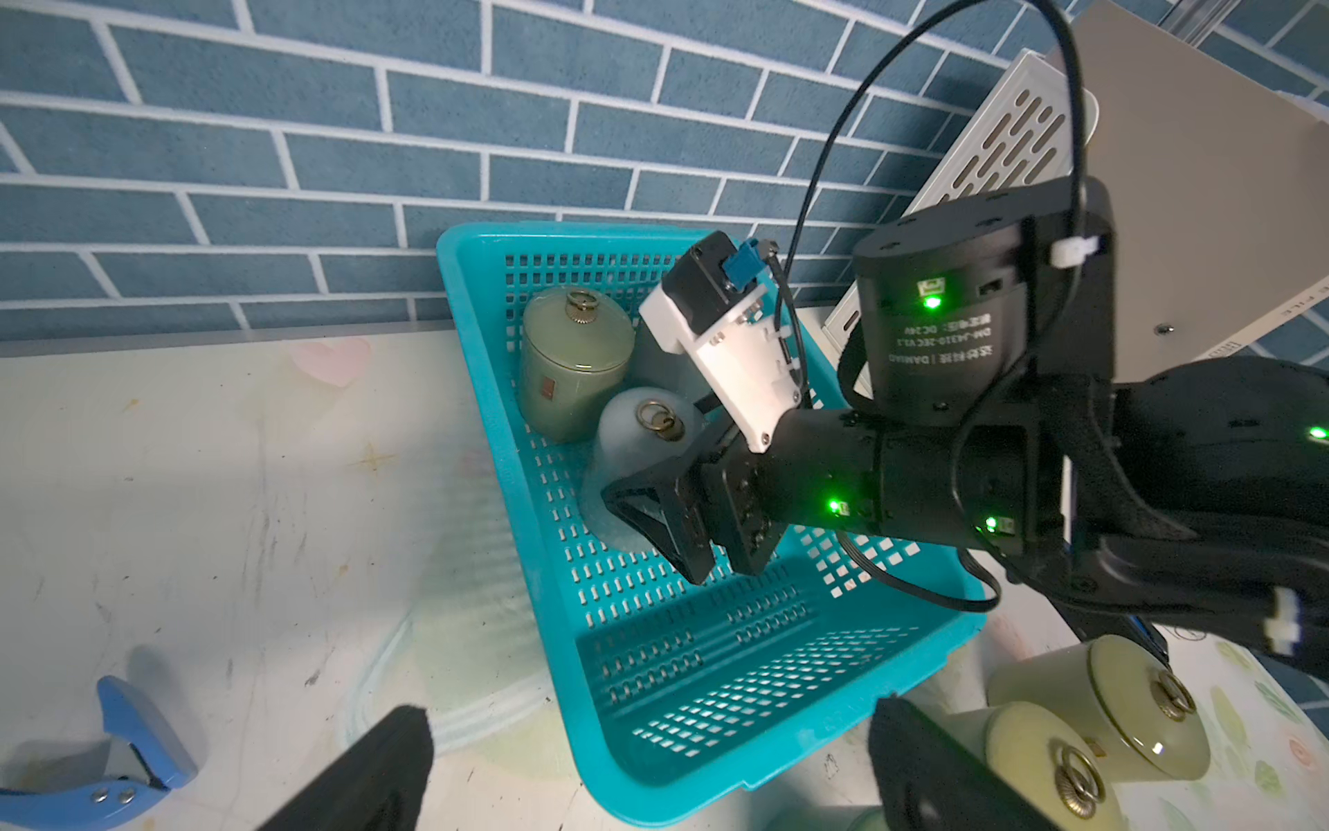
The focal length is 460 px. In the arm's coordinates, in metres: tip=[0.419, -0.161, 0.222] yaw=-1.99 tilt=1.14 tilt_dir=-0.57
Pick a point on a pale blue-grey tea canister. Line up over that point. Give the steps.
Pale blue-grey tea canister: at (633, 440)
Where the gripper would land: (566, 759)
Gap right in the picture ≈ 0.026 m
Gap up in the picture ≈ 0.156 m
Picture right, in the arm's axes = (cos(yaw), sin(yaw)) = (cos(-1.99), sin(-1.99)) = (-0.407, -0.913)
Picture up, in the arm's axes = (-sin(yaw), cos(yaw)) = (0.913, -0.407)
Move = gap right * picture right + gap up * picture up = 0.026 * (-0.407, -0.913) + 0.156 * (0.913, -0.407) = (0.132, -0.087) m
Goal = tip + move = (0.419, -0.161) + (0.132, -0.087) = (0.551, -0.248) m
Length of the move = sqrt(0.132^2 + (-0.087)^2) = 0.158 m
Lined up to begin with (within 0.02 m)? 0.158 >= 0.02, so no
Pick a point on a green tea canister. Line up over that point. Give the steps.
Green tea canister: at (571, 375)
Where the gripper would land: (566, 759)
Gap right in the picture ≈ -0.015 m
Gap up in the picture ≈ 0.211 m
Picture right, in the arm's axes = (cos(yaw), sin(yaw)) = (cos(-1.99), sin(-1.99)) = (-0.407, -0.913)
Picture up, in the arm's axes = (-sin(yaw), cos(yaw)) = (0.913, -0.407)
Move = gap right * picture right + gap up * picture up = -0.015 * (-0.407, -0.913) + 0.211 * (0.913, -0.407) = (0.199, -0.072) m
Goal = tip + move = (0.419, -0.161) + (0.199, -0.072) = (0.618, -0.233) m
Length of the move = sqrt(0.199^2 + (-0.072)^2) = 0.212 m
Lined up to begin with (within 0.02 m)? 0.212 >= 0.02, so no
